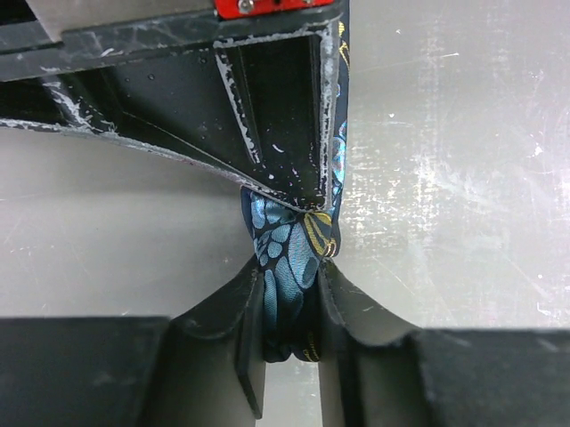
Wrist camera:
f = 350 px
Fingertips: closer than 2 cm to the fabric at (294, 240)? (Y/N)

N.

